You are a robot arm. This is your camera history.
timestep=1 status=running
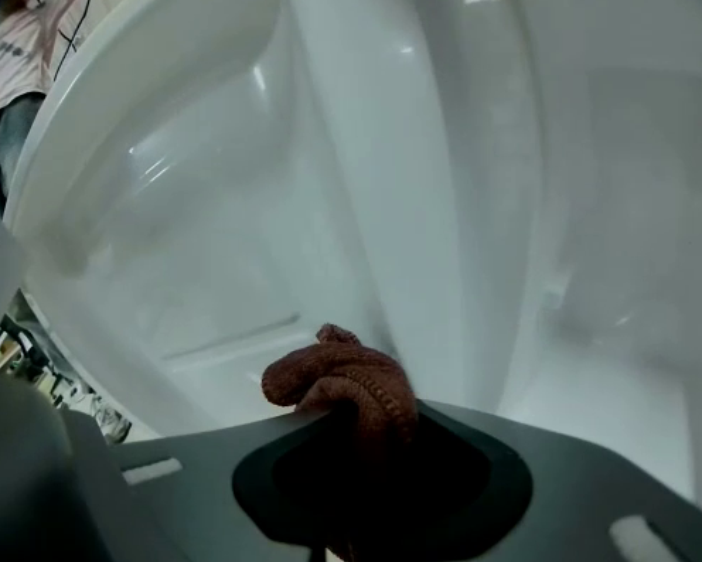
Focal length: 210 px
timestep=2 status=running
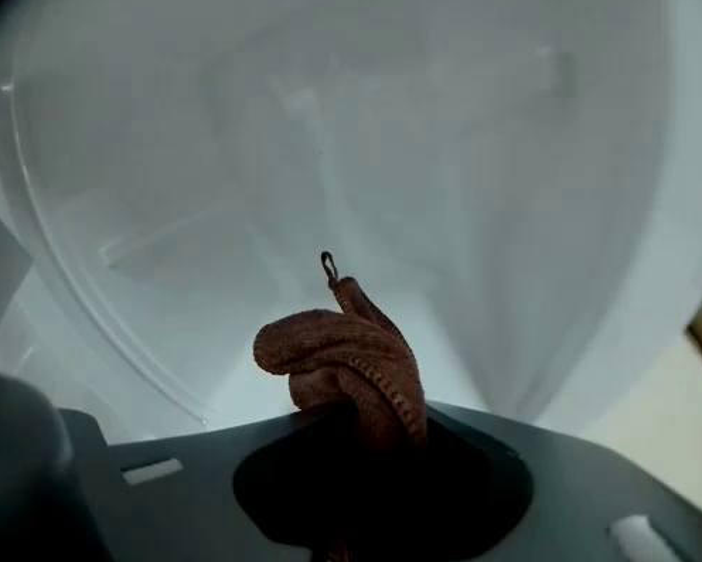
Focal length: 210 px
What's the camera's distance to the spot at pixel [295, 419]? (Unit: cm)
7.1 centimetres
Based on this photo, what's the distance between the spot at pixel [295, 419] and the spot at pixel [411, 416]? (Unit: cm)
4.5 centimetres
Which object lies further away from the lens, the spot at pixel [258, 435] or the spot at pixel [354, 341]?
the spot at pixel [354, 341]
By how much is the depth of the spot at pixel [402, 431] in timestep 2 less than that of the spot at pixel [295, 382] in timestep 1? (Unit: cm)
2.8 centimetres
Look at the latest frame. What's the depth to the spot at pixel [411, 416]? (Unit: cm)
7.1 centimetres
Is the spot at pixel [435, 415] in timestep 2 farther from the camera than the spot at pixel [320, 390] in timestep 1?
no
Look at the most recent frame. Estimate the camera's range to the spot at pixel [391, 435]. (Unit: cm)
7.3 centimetres
